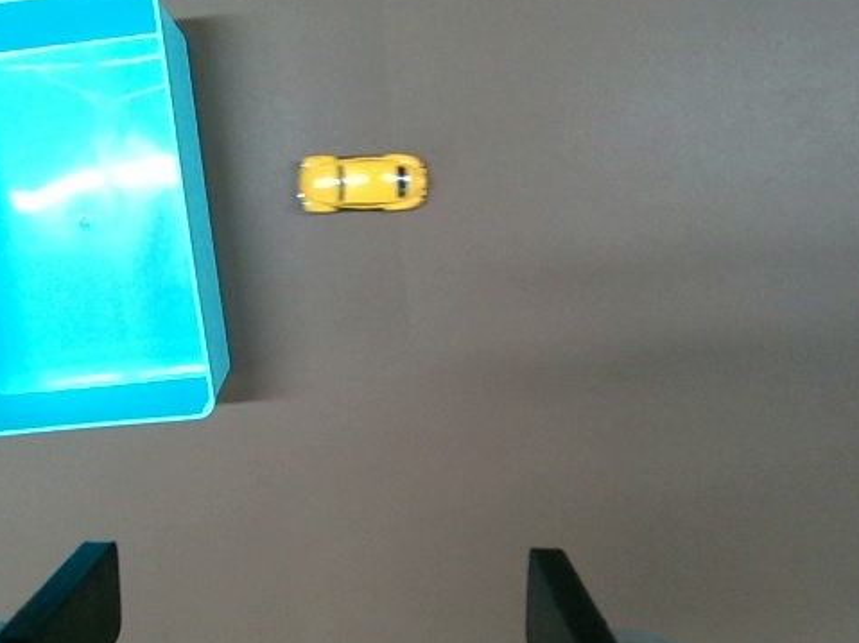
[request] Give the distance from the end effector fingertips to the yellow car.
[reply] I'd put it at 0.445 m.
